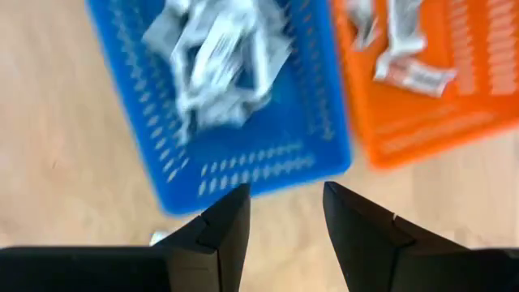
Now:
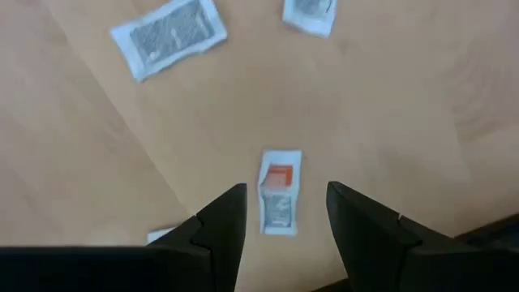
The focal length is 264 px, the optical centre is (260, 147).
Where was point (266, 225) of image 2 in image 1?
out of view
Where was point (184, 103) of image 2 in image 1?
out of view
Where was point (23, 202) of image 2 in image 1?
out of view
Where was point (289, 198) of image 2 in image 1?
out of view
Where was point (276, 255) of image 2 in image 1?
out of view
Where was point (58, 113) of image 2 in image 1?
out of view
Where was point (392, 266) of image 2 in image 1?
on the gripper
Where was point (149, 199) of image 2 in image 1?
out of view
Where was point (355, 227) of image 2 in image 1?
on the gripper
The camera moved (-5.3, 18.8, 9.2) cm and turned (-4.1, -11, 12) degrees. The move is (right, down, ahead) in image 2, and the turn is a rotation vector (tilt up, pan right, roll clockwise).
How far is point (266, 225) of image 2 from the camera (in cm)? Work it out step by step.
Same point in image 1: out of view, so can't triangulate
Depth ≈ 18.9 cm
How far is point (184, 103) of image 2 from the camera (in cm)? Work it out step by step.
Same point in image 1: out of view, so can't triangulate
Depth ≈ 16.5 cm
